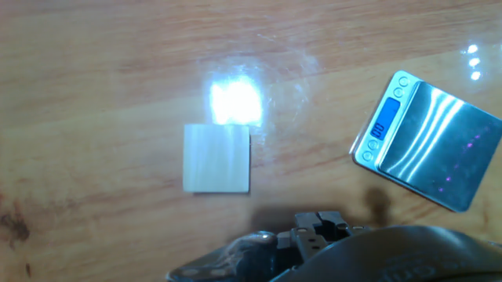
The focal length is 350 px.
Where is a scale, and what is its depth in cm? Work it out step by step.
Location: (427, 141)
Edges: (374, 114), (485, 169)
Size in pixels = √((485 − 374)² + (169 − 114)²) = 124 px
True size ≈ 12.6 cm
Depth = focal length × true size / size in pixels = 350 × 12.6 / 124 = 35.6 cm
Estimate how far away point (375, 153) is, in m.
0.36
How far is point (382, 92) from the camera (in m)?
0.38
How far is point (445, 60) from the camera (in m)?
0.38
